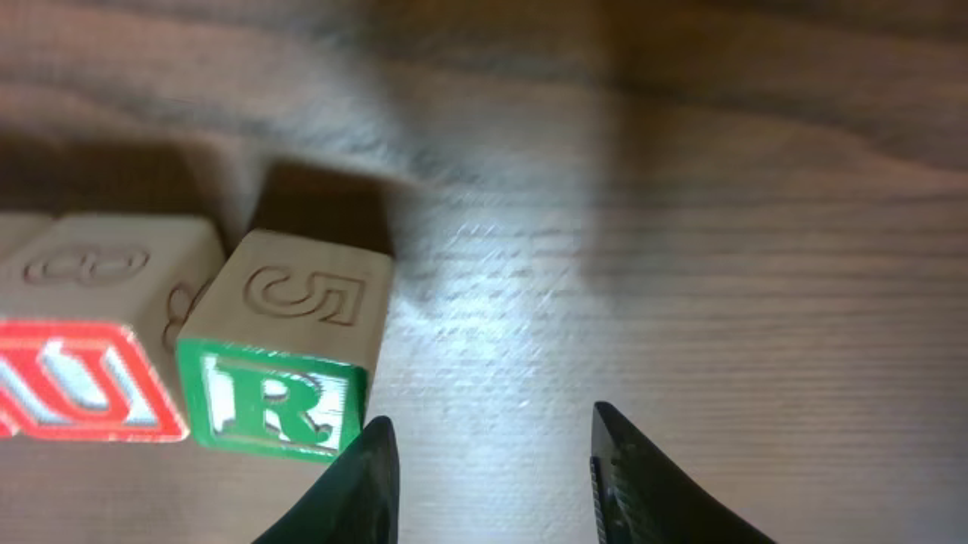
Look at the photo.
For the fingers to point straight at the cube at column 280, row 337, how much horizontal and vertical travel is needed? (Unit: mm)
32 to the left, 28 up
